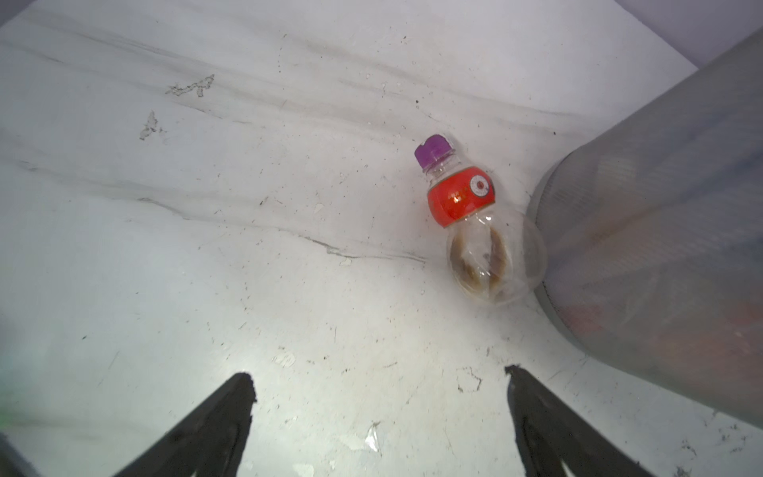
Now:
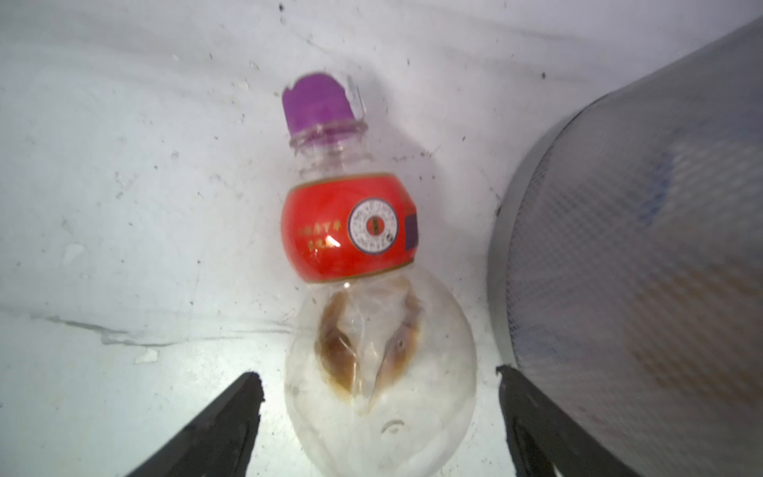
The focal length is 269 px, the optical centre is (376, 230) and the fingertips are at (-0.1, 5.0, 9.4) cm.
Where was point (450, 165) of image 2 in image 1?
[502, 177]
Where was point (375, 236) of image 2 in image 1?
[481, 189]
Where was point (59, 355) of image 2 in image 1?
[307, 256]
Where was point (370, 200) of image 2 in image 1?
[476, 175]
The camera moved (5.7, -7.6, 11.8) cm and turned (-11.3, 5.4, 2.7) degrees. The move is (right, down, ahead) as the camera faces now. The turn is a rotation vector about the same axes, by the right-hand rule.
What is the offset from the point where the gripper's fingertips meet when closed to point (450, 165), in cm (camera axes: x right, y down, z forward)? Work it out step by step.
Match in image 1: (502, 177)
Lens distortion: small
Corrected for the turn = (502, 177) rotated by (11.3, -5.4, -2.7) degrees = (475, 117)
Shift in y = 117 − 165 = -48 px
Pixels from centre = 117 − 230 = -113 px
Depth = (focal length × move down − pixels from centre × move ahead) / shift = (269 × (-7.6) − (-113) × 11.8) / (-48) = (-2044.4 − (-1333.4)) / (-48) = -711 / (-48) = 14.8 cm
Right of the camera ≈ 4.1 cm
Down from the camera ≈ -3.4 cm
Offset = (right, down, depth) − fingertips = (4.1, -3.4, 14.8) − (-0.1, 5.0, 9.4) = (4.2, -8.4, 5.4) cm
Between the fingers? no
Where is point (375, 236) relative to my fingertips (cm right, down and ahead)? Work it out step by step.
Match in image 1: (481, 189)
Lens distortion: small
Corrected for the turn = (481, 189) rotated by (11.3, -5.4, -2.7) degrees = (454, 130)
Shift in y = 130 − 236 = -106 px
Pixels from centre = 130 − 230 = -100 px
Depth = (focal length × move down − pixels from centre × move ahead) / shift = (269 × (-7.6) − (-100) × 11.8) / (-106) = (-2044.4 − (-1180)) / (-106) = -864.4 / (-106) = 8.2 cm
Right of the camera = (x − centre x) × depth / focal length = (375 − 376) × 8.2 / 269 = 0.0 cm
Down from the camera = (y − centre y) × depth / focal length = (236 − 230) × 8.2 / 269 = 0.2 cm
Offset = (right, down, depth) − fingertips = (0.0, 0.2, 8.2) − (-0.1, 5.0, 9.4) = (0.1, -4.8, -1.2) cm
Between the fingers? no
